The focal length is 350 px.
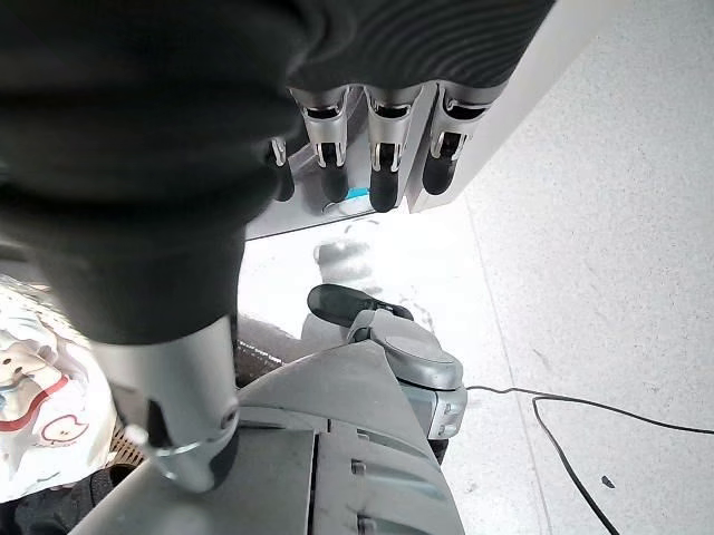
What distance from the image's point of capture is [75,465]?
0.936 ft

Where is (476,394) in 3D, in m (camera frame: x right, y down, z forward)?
(0.239, 0.192, 0.617)

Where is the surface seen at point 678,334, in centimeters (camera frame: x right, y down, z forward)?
(58.5, 8.8, 60.6)

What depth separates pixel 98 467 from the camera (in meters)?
0.299

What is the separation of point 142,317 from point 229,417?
0.031 metres

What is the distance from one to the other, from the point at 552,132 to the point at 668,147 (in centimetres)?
21.1

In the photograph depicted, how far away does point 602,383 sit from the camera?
607 mm

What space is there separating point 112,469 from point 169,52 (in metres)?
0.383

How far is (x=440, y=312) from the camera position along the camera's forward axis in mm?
631

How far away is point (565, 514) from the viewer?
59.5cm

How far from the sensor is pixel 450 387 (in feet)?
0.865

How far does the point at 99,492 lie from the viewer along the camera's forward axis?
12.04 inches

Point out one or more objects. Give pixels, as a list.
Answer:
- white patterned garment [34, 379]

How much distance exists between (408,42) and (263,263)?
62.5cm

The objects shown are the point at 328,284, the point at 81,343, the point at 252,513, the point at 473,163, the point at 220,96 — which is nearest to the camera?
the point at 220,96

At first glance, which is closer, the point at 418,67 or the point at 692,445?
the point at 418,67

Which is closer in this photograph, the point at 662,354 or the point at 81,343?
the point at 81,343

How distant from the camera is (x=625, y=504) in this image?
1.929 feet
